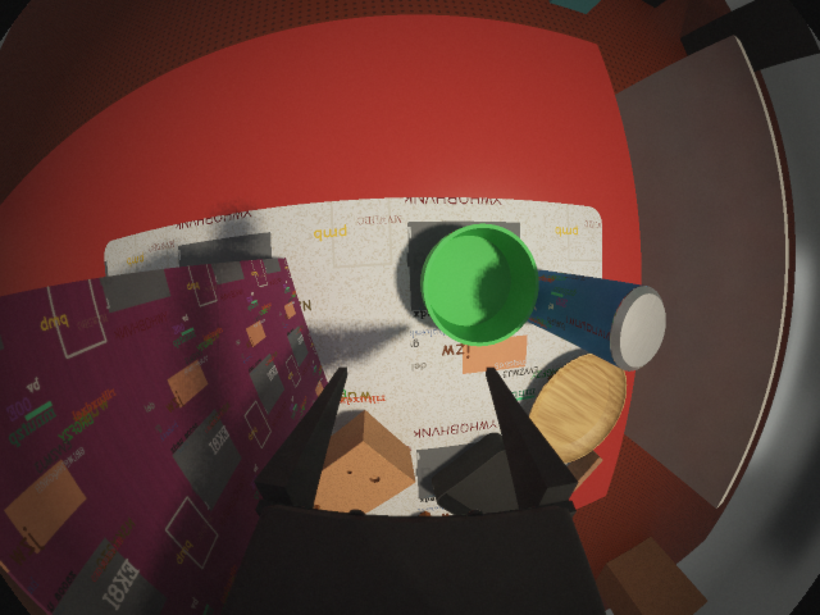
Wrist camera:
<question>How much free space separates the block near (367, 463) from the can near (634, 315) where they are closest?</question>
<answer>Roughly 16.9 centimetres</answer>
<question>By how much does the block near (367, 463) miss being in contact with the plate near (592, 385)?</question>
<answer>Roughly 12.0 centimetres</answer>
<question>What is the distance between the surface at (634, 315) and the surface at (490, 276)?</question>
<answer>Roughly 13.6 centimetres</answer>
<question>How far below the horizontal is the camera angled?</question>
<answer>Roughly 78°</answer>
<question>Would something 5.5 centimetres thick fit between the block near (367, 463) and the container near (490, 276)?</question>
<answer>Yes</answer>
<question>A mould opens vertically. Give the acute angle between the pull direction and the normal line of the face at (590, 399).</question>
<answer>Roughly 0°</answer>
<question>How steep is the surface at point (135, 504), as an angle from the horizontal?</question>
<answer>Roughly 90°</answer>
